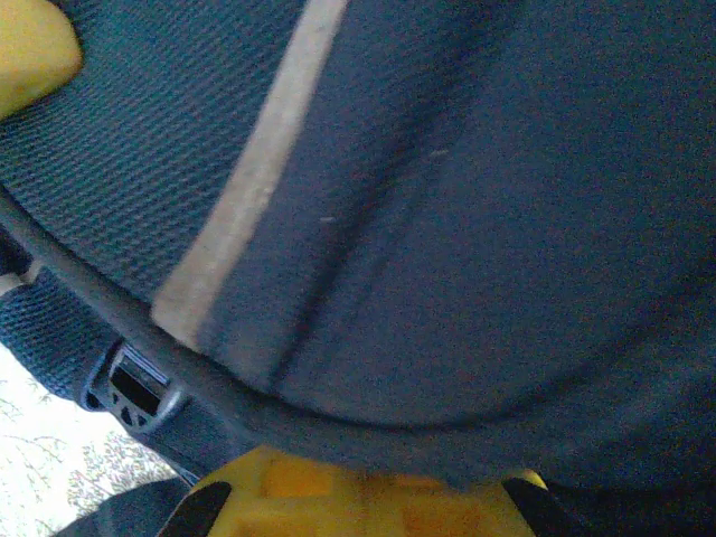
How far into the scene is the surface at column 101, row 507, counting from the camera? 19.8 cm.
I need the actual distance from the surface at column 56, row 113 to the surface at column 414, row 449, not the on-screen one. 9.8 cm.
How far is the surface at column 56, row 113 from where the picture was taken? 9.2 cm.
Depth-wise, the surface at column 8, row 392 or the surface at column 130, row 441: which comes first? The surface at column 130, row 441.
Depth to the surface at column 414, row 449, please. 6.6 cm.
Distance from the surface at column 101, row 507 to the surface at column 130, row 441? 3.2 cm.
Need to know the nearer one: the surface at column 31, row 103 or the surface at column 332, row 444. The surface at column 332, row 444.
Can you estimate how far the surface at column 31, row 103 is from the surface at column 332, row 444? 9.6 cm.
